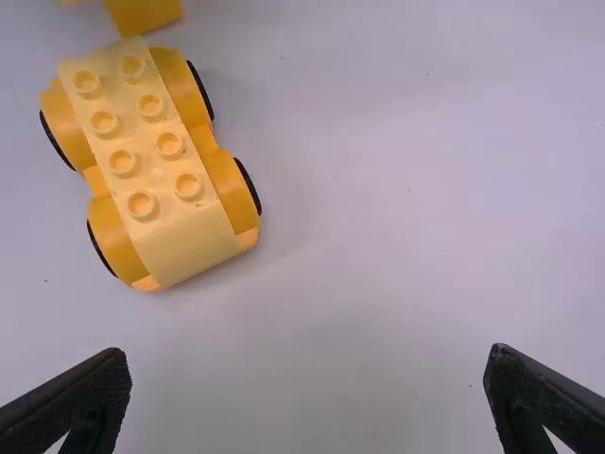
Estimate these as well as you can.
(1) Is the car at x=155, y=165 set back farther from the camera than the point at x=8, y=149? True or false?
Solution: false
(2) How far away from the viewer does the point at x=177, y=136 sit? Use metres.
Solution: 0.125 m
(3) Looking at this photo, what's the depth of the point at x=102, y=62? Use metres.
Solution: 0.129 m
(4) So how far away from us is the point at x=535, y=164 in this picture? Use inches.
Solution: 7.6 in
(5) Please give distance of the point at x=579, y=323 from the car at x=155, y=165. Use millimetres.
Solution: 202 mm
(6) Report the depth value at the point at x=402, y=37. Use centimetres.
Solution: 19.8 cm
